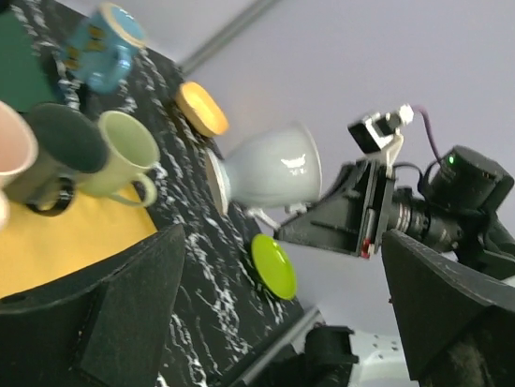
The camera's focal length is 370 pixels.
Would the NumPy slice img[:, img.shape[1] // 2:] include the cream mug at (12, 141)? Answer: No
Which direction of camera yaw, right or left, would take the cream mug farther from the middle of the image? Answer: Right
